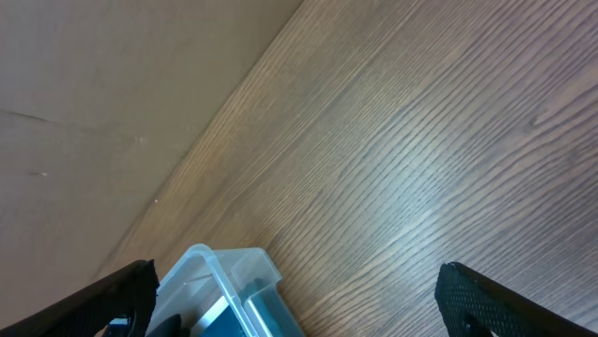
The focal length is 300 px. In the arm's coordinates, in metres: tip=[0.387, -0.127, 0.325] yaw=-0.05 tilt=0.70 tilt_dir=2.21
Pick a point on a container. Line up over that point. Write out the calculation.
Container: at (219, 280)
Where the gripper would land: (419, 217)
Gap right in the picture ≈ -0.215 m
Gap up in the picture ≈ -0.077 m
Picture right, in the arm's axes = (cos(yaw), sin(yaw)) = (cos(-0.05), sin(-0.05)) = (0.999, -0.050)
Picture up, in the arm's axes = (-sin(yaw), cos(yaw)) = (0.050, 0.999)
Move = gap right * picture right + gap up * picture up = -0.215 * (0.999, -0.050) + (-0.077) * (0.050, 0.999) = (-0.219, -0.066) m
Target = tip + move = (0.387, -0.127) + (-0.219, -0.066) = (0.168, -0.193) m
Distance to move = sqrt((-0.219)^2 + (-0.066)^2) = 0.229 m
Lined up before the move (within 0.02 m)? 0.229 >= 0.02, so no
